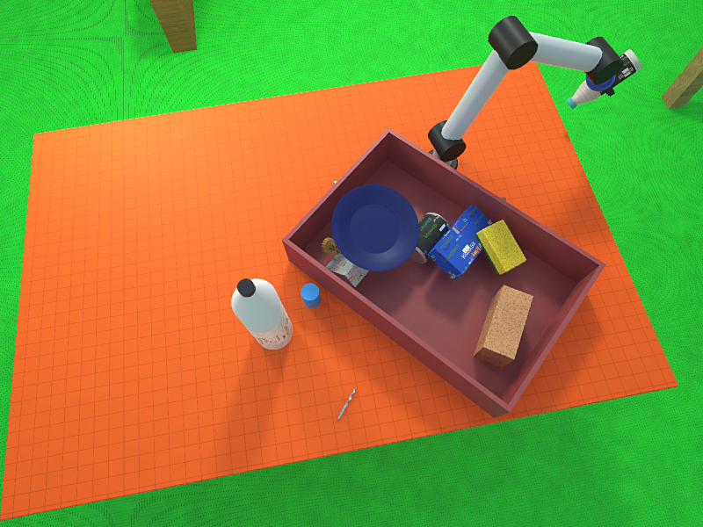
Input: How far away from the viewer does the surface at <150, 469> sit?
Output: That's 101.5cm.
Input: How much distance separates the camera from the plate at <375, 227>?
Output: It's roughly 111.4cm from the lens.
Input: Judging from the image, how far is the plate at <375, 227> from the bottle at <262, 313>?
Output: roughly 36.3cm
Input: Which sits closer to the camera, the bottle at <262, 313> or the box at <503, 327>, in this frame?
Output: The bottle, it seems.
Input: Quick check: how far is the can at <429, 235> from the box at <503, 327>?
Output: About 27.0cm, straight-line.
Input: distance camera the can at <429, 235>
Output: The camera is 113.3cm from the can at <429, 235>.
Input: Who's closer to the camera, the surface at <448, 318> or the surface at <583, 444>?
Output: The surface at <448, 318>.
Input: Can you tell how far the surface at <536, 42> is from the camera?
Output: I'd estimate 92.2cm.
